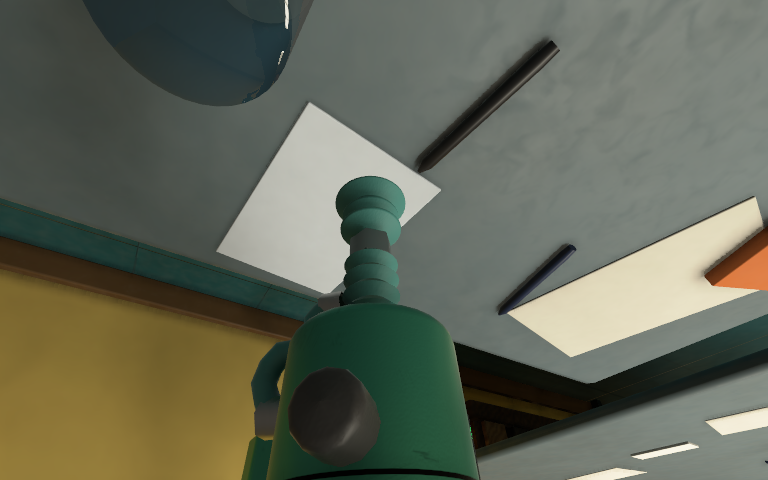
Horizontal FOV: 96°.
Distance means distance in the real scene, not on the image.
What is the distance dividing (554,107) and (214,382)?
5.433 ft

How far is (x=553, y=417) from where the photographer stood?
8.509 feet

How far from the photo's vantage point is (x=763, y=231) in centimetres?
39.9

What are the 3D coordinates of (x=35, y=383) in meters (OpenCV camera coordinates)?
(-1.198, 0.493, 1.194)

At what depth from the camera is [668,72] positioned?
27.4 centimetres

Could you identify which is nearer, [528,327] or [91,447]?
[528,327]

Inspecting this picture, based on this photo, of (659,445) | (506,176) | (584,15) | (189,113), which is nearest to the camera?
(584,15)

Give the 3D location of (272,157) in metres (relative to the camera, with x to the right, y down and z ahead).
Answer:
(-0.102, -0.076, 0.318)

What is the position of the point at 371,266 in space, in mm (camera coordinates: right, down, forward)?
(-3, 7, 95)

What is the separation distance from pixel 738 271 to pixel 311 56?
0.547 m

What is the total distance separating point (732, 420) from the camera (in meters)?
0.922

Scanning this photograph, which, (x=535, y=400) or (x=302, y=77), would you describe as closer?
(x=302, y=77)

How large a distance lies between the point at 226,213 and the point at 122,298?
57.99 inches

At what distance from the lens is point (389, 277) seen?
0.096 m

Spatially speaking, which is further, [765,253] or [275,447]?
[765,253]

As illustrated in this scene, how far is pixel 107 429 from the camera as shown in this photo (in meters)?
1.222

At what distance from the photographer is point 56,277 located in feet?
4.475

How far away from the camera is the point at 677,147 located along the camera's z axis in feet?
1.059

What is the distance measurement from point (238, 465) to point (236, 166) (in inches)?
58.20

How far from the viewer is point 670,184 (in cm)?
35.4

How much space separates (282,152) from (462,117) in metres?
0.161

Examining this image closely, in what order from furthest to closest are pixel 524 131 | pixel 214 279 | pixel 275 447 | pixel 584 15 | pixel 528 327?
1. pixel 214 279
2. pixel 528 327
3. pixel 524 131
4. pixel 584 15
5. pixel 275 447

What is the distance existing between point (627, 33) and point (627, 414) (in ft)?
3.220
